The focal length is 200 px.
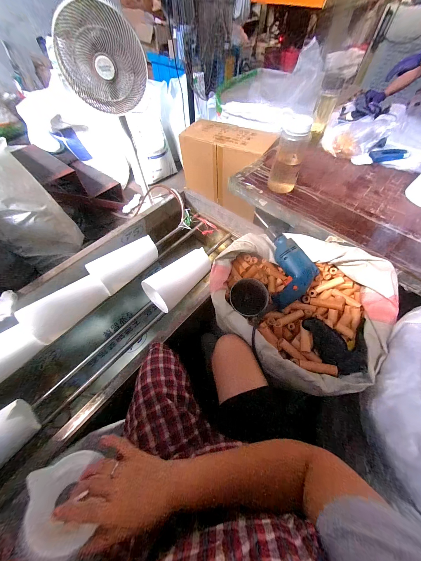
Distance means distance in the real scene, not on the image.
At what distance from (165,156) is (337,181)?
4.549 ft

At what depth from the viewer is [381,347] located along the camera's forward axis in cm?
47.1

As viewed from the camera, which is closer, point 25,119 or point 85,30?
point 85,30

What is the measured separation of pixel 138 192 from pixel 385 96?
1.824m

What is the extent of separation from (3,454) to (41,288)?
1.377 feet

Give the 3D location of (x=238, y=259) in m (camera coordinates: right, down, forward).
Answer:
(0.086, -0.065, 0.618)

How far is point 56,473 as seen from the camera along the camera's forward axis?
0.290m

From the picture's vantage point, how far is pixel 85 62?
841 mm

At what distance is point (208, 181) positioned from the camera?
1.040 m

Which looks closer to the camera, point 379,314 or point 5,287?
point 379,314

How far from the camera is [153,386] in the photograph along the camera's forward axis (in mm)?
436

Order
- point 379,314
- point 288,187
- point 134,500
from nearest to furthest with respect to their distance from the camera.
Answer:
point 134,500, point 379,314, point 288,187

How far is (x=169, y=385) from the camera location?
0.452 m

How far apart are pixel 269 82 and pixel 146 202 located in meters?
1.002

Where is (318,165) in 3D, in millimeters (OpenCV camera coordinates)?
(407, -436, 765)

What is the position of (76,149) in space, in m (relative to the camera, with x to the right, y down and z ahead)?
(-0.920, -0.898, 1.392)

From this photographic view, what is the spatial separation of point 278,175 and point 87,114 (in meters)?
1.423

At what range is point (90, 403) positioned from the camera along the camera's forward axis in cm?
47.9

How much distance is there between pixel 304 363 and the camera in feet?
1.620

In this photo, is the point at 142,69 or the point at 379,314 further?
the point at 142,69

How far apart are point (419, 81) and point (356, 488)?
204.8 centimetres

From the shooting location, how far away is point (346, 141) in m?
0.786

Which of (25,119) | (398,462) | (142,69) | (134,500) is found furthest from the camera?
(25,119)
